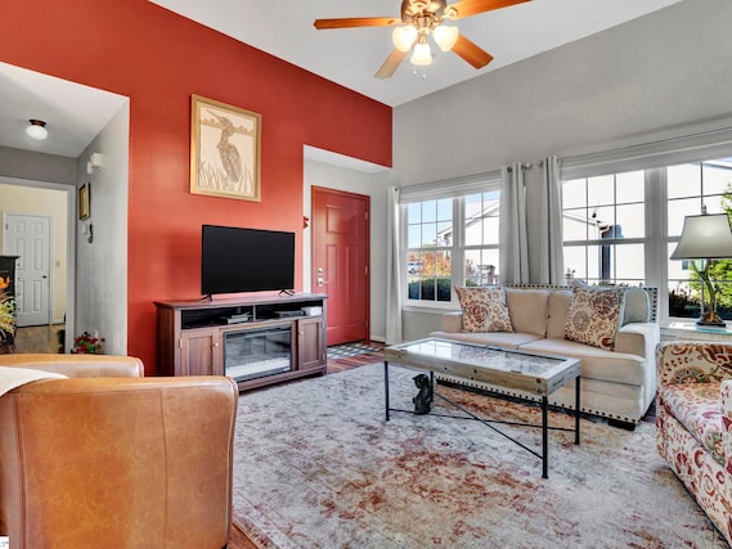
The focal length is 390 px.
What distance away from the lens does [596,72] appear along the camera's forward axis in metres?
3.56

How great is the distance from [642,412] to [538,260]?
70.8 inches

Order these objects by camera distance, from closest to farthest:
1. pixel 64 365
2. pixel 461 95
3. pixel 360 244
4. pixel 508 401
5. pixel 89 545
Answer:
pixel 89 545 → pixel 64 365 → pixel 508 401 → pixel 461 95 → pixel 360 244

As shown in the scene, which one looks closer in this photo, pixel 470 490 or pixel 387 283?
pixel 470 490

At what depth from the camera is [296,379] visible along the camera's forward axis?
3741 millimetres

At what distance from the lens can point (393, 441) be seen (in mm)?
2350

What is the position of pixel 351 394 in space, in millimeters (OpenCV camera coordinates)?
(-112, 997, 3261)

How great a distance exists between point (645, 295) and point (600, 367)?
0.95 metres

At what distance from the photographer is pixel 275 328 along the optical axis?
3675 mm

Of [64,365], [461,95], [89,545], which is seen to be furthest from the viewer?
[461,95]

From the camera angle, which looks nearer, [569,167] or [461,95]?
[569,167]

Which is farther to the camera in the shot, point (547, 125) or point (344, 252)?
point (344, 252)

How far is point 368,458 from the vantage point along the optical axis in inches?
84.9

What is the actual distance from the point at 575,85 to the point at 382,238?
9.36 ft

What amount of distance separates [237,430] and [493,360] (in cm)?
171

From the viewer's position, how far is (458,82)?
14.9 ft

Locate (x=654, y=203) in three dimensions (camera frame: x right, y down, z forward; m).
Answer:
(2.56, -0.63, 3.34)

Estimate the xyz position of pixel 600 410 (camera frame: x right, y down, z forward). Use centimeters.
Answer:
(158, 92, 256)

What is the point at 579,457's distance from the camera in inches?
83.0

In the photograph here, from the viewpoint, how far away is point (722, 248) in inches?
98.0

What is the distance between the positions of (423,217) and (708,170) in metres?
2.91

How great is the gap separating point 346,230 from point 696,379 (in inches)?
163

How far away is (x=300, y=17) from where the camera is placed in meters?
3.38
